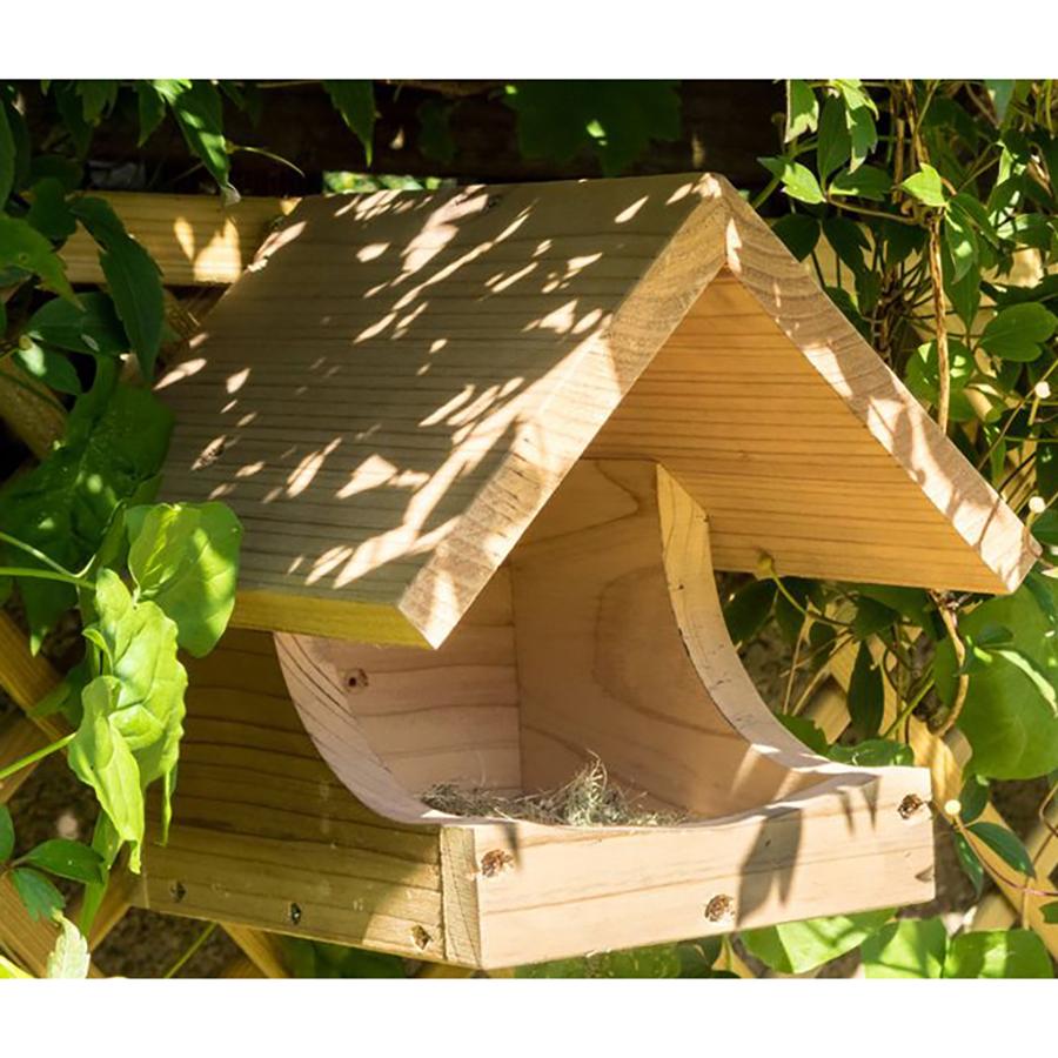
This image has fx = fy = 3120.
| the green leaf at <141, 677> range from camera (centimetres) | 78 |
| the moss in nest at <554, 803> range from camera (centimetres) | 93 |
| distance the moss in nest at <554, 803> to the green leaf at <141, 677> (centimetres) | 19 |
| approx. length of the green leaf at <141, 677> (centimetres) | 6 |
